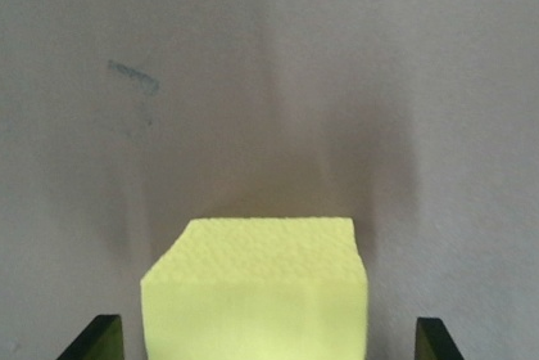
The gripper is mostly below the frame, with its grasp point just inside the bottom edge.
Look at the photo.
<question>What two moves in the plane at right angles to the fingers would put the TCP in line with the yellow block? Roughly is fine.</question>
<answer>left 1 mm / up 29 mm</answer>
